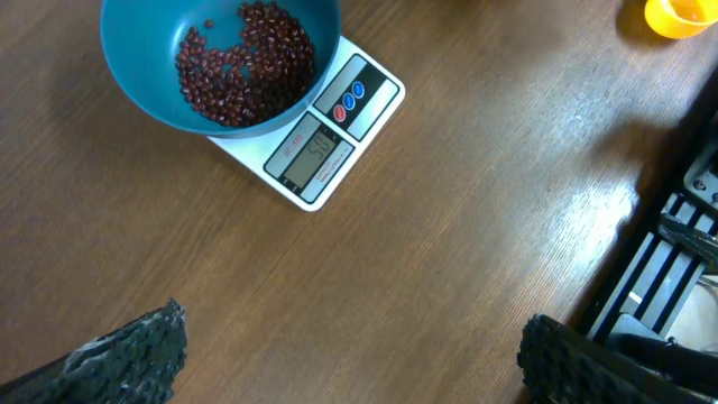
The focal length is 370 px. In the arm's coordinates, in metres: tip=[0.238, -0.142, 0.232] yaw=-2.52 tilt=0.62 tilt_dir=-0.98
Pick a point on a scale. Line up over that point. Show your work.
Scale: pixel (303, 157)
Where the gripper would land: (352, 282)
Error right in the image ≈ -0.046 m
Error up in the image ≈ 0.111 m
Image right, in the arm's axes = (cos(yaw), sin(yaw)) = (cos(-2.52), sin(-2.52)) = (-0.813, -0.582)
Image up, in the arm's axes = (-sin(yaw), cos(yaw)) = (0.582, -0.813)
Move = error right * image right + error up * image up = -0.046 * (-0.813, -0.582) + 0.111 * (0.582, -0.813) = (0.102, -0.063) m
Goal = tip + move = (0.238, -0.142) + (0.102, -0.063) = (0.340, -0.205) m
Distance to move = sqrt(0.102^2 + (-0.063)^2) = 0.120 m
Lined up already (within 0.02 m)? 0.120 >= 0.02, so no
